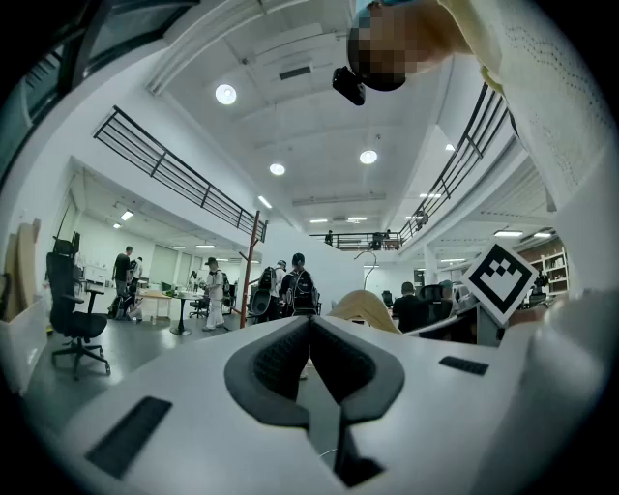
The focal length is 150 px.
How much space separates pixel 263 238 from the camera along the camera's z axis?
6.525 metres

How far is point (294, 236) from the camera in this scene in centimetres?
603.1

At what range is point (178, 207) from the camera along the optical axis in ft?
9.241

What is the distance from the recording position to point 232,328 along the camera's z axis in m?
3.174

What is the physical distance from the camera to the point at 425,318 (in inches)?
55.51

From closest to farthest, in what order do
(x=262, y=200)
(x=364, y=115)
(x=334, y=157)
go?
(x=364, y=115) → (x=334, y=157) → (x=262, y=200)

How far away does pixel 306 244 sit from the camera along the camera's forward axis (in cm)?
578.4

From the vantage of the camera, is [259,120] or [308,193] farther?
[308,193]

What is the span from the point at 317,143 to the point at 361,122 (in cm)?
163.8

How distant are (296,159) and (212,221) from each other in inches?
151.30

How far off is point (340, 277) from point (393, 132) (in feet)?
17.304

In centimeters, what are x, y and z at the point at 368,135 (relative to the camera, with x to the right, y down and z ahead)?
(197.2, -367.1, 401.1)

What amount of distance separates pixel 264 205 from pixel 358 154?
482.7 cm

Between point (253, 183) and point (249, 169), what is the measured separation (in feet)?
2.024

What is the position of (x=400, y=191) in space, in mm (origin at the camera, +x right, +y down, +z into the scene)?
(4206, -2462, 5830)

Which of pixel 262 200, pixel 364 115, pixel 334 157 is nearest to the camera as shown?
pixel 364 115

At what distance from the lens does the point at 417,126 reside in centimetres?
315.7

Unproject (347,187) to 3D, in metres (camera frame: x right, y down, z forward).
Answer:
(1.775, -2.685, 6.309)

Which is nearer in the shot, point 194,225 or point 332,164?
point 194,225

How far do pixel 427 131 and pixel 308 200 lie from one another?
5.901 metres

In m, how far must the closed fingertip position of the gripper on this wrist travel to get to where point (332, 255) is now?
5.359

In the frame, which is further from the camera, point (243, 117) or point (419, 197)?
point (419, 197)

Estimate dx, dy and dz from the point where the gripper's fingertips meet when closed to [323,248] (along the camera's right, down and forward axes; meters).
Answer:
(0.551, 0.075, 5.444)

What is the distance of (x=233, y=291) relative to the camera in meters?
5.213

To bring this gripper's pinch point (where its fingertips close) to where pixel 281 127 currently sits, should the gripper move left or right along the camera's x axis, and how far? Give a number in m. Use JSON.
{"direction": "left", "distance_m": 0.901}

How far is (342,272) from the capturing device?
5093 millimetres

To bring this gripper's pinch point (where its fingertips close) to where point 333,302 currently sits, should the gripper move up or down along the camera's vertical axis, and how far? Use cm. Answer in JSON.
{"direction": "down", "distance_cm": 175.6}
